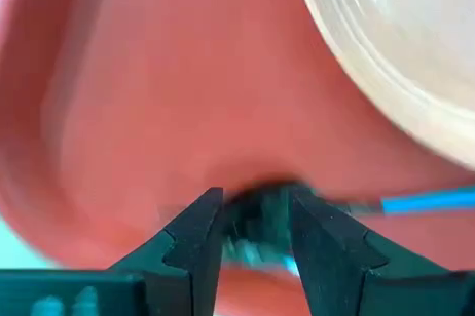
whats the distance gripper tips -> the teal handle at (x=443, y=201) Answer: approx. 4.6 in
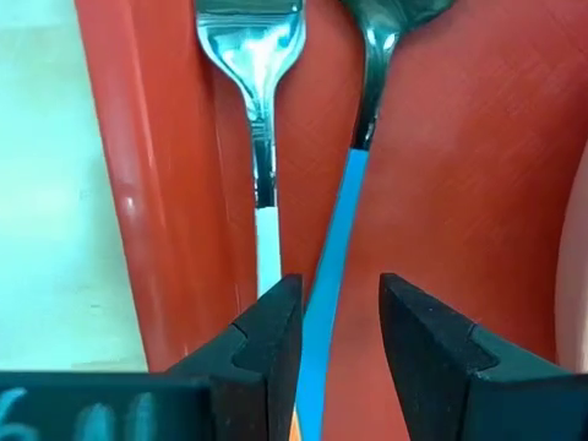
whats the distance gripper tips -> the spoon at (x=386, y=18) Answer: approx. 2.9 in
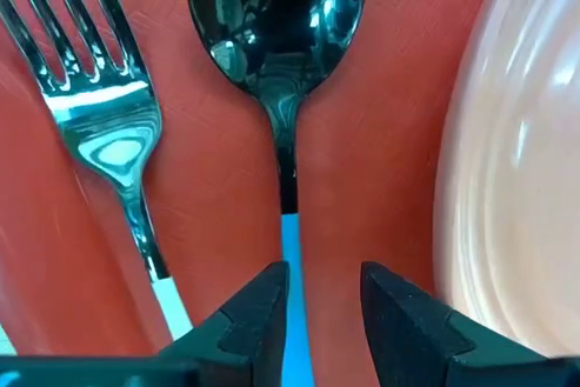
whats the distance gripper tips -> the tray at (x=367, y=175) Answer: approx. 1.3 in
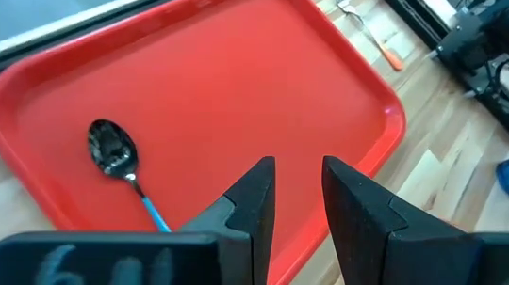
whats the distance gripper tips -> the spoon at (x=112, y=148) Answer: approx. 10.4 in
